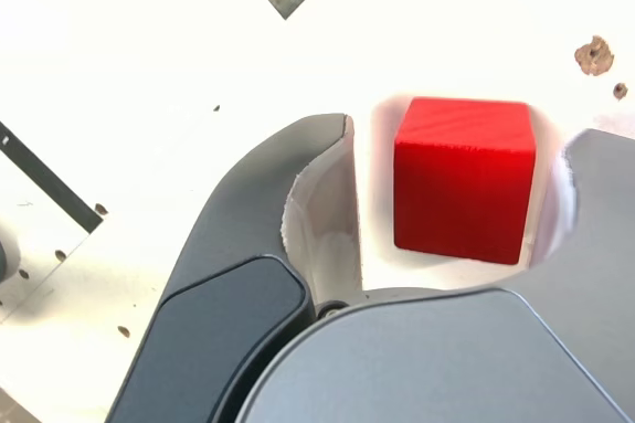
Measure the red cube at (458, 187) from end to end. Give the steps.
Actual size ~ 5.3 cm
Edges: (449, 256), (471, 100)
Apparent size = sqrt((471 - 449)**2 + (256 - 100)**2) = 158 px
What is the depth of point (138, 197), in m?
0.23
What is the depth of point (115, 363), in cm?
32.0
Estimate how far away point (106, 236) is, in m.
0.25
